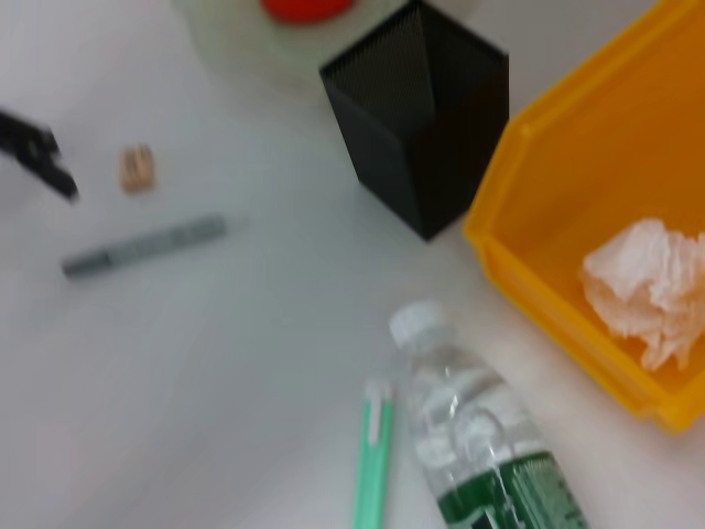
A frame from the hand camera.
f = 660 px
Find which of the spot at (100, 191) and the spot at (562, 112) lies farther from the camera.
spot at (100, 191)
The spot at (273, 486) and the spot at (128, 354): which is further from the camera?
spot at (128, 354)
Estimate the camera's range to the spot at (350, 220). (in cm) Digits only.
43.6
